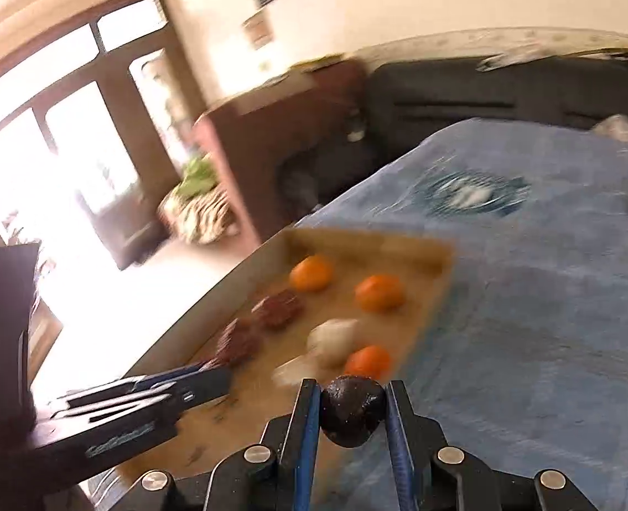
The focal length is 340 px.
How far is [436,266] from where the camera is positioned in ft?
0.942

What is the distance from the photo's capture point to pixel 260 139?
4.944 feet

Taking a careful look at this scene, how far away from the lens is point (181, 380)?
6.50 inches

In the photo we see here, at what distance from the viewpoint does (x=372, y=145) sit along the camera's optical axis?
62.74 inches

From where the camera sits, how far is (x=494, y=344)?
0.221 metres

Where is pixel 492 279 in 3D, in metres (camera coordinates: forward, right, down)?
(0.273, 0.158, 0.018)

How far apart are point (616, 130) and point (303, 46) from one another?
2004 millimetres

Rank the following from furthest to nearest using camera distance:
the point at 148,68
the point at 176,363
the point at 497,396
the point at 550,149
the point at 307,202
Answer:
the point at 148,68 → the point at 307,202 → the point at 550,149 → the point at 176,363 → the point at 497,396

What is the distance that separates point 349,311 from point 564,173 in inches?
14.93

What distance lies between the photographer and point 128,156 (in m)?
2.790

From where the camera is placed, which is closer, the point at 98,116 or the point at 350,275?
the point at 350,275

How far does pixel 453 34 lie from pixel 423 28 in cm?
18.0

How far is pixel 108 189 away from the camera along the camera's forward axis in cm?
274.9

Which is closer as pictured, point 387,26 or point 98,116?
point 387,26

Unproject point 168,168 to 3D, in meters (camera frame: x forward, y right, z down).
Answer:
(3.080, -1.440, -0.887)

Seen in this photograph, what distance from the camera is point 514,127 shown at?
554 mm

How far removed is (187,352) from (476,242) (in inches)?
12.31
